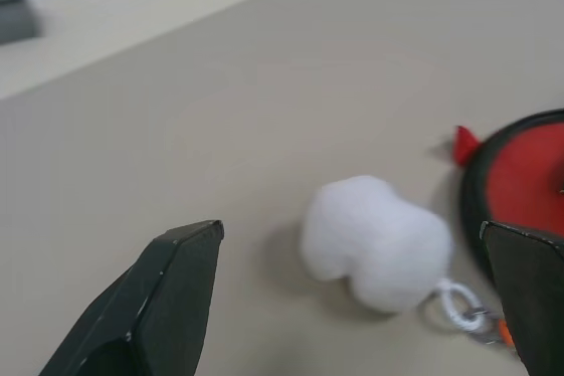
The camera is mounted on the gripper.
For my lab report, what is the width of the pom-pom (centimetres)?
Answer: 4.7
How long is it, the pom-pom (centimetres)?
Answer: 6.8
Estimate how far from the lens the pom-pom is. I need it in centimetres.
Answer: 17.0
